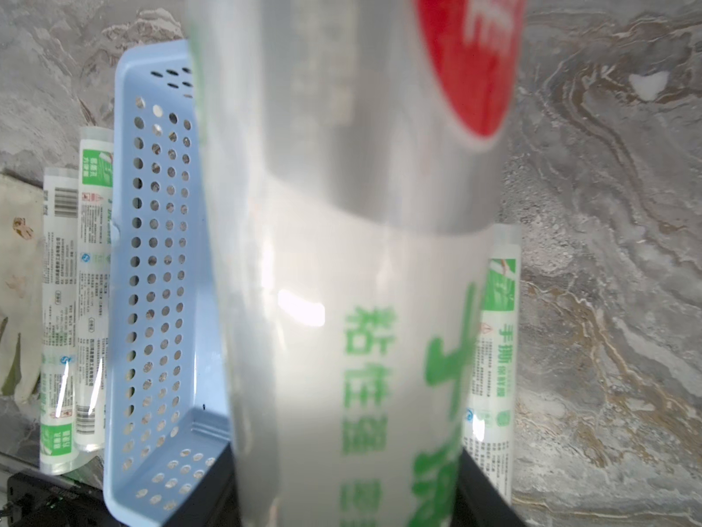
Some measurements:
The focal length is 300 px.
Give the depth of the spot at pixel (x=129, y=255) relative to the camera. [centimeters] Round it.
24 centimeters
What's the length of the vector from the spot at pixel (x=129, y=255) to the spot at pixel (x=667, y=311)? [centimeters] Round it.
40 centimeters
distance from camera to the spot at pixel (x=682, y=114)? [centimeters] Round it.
20 centimeters
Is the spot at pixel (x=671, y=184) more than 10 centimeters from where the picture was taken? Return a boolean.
true
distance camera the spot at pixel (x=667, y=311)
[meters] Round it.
0.20 meters
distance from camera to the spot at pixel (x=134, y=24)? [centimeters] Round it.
32 centimeters
